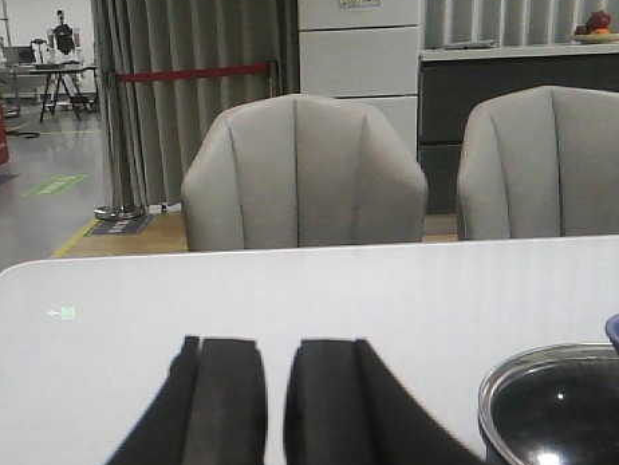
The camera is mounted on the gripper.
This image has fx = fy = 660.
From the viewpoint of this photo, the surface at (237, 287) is 30 inches away.
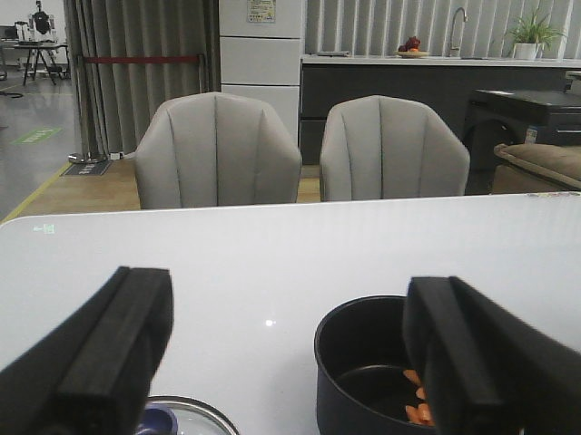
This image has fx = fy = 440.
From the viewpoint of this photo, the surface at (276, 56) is 111 inches away.
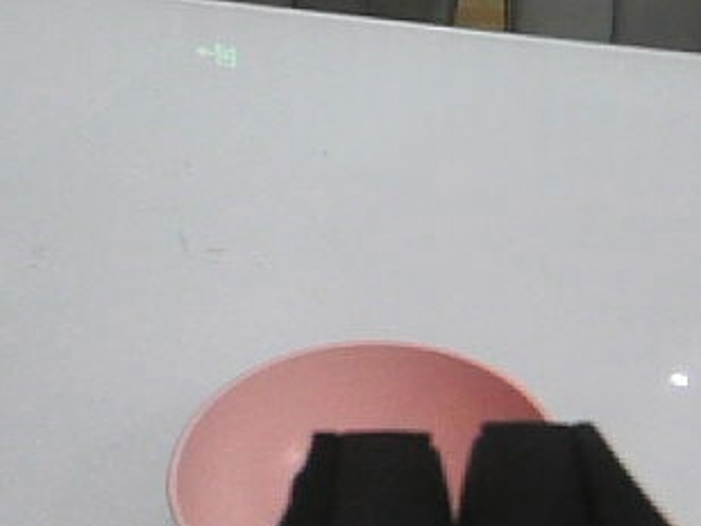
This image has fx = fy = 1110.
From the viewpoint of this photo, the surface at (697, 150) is 28 inches away.
